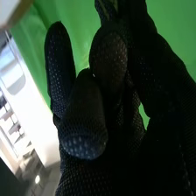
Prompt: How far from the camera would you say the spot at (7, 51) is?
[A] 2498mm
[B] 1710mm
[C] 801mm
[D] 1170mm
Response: [A]

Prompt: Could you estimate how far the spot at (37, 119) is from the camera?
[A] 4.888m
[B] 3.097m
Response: [B]

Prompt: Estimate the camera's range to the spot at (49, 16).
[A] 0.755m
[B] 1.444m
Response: [A]

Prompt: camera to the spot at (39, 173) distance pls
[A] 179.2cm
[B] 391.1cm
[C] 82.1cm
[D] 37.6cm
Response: [B]

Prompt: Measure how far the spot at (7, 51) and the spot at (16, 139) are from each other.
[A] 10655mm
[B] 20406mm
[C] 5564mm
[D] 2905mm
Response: [D]

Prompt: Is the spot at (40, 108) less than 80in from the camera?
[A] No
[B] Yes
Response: [A]

